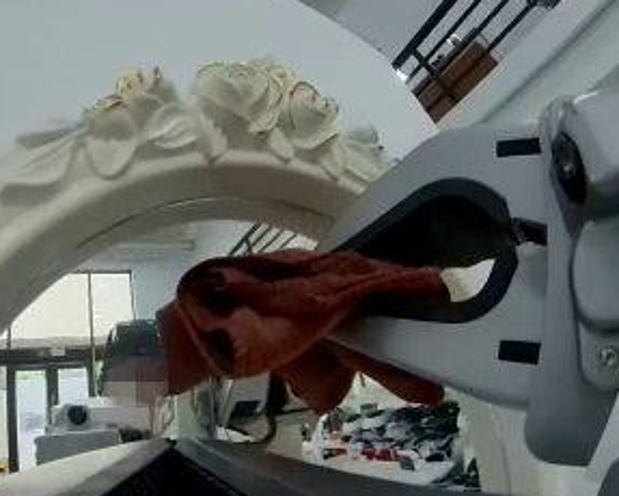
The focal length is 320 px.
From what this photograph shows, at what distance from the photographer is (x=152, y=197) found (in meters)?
0.15

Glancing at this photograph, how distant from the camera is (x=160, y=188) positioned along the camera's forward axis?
0.15 meters

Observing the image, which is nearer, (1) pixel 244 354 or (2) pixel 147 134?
(1) pixel 244 354

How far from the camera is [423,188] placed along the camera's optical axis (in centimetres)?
13.7

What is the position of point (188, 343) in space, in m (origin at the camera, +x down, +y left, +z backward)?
(0.043, 0.051, -0.134)

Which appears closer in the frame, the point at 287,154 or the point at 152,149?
the point at 152,149

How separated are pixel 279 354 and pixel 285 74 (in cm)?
18.0

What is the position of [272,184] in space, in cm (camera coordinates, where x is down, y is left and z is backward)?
(-4.0, 2.2, -20.9)

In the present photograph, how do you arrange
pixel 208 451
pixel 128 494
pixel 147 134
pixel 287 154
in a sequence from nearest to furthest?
pixel 128 494, pixel 208 451, pixel 147 134, pixel 287 154

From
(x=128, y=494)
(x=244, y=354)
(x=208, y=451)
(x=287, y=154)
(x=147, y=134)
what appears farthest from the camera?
(x=287, y=154)

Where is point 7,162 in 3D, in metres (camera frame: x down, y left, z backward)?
(-0.041, 0.120, -0.094)

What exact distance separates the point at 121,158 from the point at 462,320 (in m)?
0.15

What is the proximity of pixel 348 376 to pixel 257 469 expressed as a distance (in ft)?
0.30

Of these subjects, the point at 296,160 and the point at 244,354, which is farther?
the point at 296,160

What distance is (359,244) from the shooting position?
5.79 inches

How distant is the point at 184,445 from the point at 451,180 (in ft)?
0.44

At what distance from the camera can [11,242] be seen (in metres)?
0.09

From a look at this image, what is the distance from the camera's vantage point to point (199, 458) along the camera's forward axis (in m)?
0.09

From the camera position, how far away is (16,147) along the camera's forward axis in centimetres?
10.0

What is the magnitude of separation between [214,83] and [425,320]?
0.515 ft

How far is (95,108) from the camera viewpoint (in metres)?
0.12

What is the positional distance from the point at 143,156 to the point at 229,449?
13.2 centimetres

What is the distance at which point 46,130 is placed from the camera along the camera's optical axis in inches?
4.34
